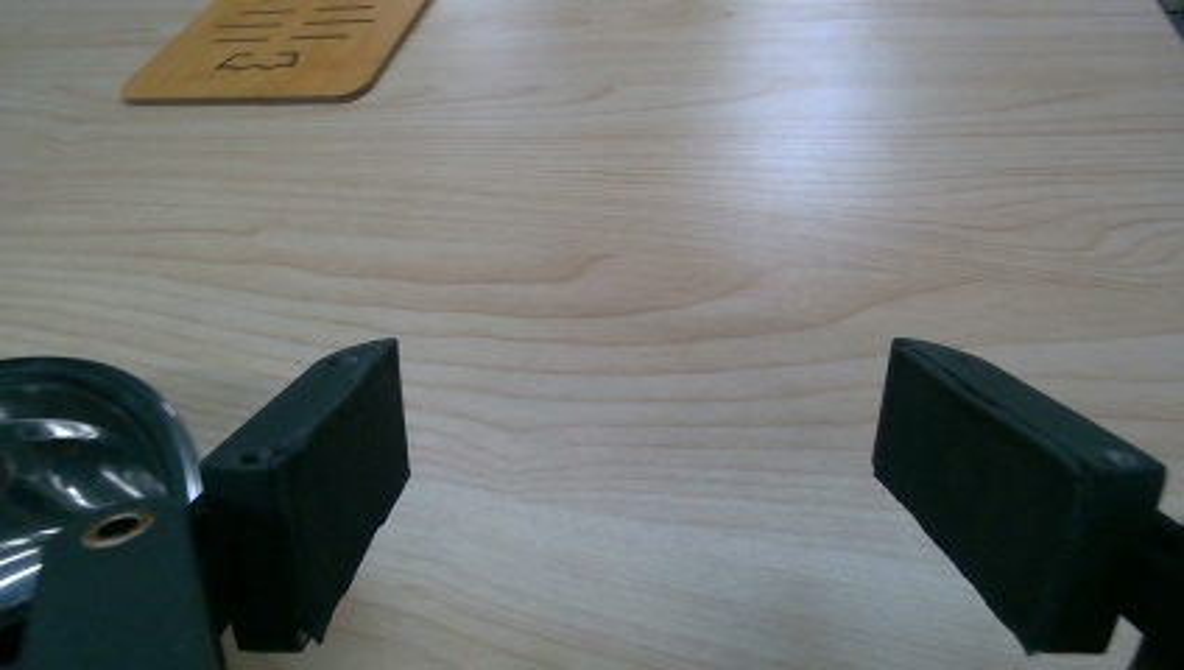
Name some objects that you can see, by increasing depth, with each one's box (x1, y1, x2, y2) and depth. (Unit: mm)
- shiny metal bowl: [0, 357, 201, 628], 160 mm
- wooden board: [123, 0, 427, 103], 314 mm

